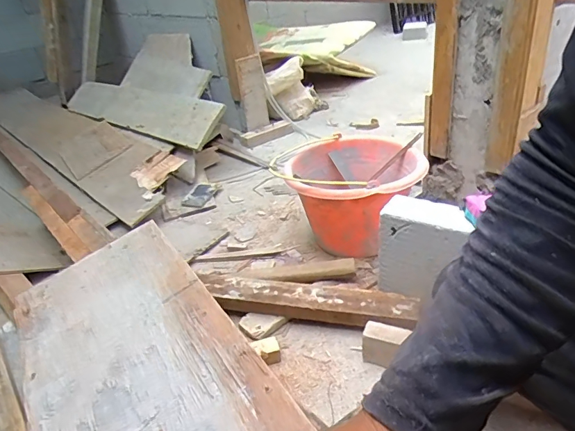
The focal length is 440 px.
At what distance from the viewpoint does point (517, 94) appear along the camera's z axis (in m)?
0.795

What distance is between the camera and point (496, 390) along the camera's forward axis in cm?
25.3

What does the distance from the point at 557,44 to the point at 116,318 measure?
95.2cm

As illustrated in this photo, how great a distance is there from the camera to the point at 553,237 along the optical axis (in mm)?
255

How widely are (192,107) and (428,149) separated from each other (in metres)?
0.806

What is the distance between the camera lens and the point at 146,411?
0.464 metres

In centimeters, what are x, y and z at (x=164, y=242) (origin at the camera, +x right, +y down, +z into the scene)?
(-20.0, 4.4, 70.9)

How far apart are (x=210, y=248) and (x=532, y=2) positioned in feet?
2.619

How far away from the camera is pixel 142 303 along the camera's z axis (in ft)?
1.987

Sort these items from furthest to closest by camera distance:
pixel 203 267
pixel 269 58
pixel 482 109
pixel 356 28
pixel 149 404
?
pixel 356 28 → pixel 269 58 → pixel 203 267 → pixel 482 109 → pixel 149 404

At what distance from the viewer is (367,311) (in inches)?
29.64

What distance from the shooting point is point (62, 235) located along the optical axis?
3.137 feet

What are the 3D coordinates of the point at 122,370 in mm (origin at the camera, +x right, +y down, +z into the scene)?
(-197, 184, 522)

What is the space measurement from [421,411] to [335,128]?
1.454 meters

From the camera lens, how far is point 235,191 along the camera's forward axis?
1.303 meters

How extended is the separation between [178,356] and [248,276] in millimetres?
383

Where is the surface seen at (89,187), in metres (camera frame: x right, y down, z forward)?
(-0.652, -0.093, 1.444)

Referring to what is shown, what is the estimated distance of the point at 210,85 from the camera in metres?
1.523

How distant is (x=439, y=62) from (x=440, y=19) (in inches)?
3.19

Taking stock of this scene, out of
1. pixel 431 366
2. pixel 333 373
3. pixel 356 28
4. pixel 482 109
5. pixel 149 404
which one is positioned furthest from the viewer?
pixel 356 28

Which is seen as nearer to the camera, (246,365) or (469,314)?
(469,314)

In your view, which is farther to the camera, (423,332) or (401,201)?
(401,201)

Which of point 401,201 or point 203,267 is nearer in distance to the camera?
point 401,201
